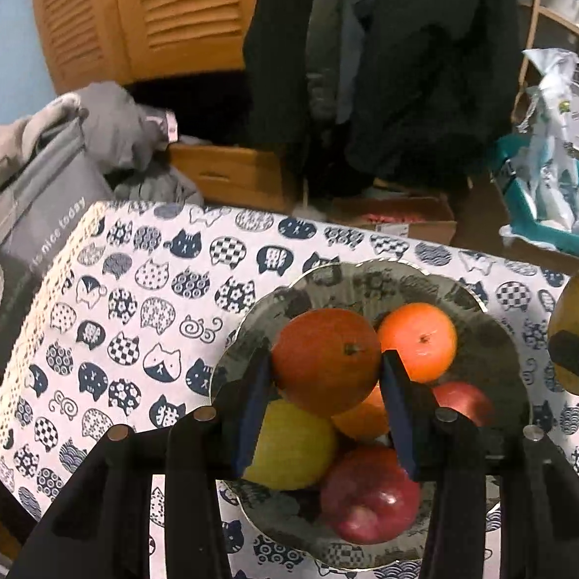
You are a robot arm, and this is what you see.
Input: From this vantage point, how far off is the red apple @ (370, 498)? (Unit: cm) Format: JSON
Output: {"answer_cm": 14.9}
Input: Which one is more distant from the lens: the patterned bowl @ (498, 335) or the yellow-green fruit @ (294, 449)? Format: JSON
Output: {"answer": "patterned bowl"}
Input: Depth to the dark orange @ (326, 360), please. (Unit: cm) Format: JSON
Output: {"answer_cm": 10.1}
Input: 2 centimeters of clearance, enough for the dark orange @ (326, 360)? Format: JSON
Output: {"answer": false}
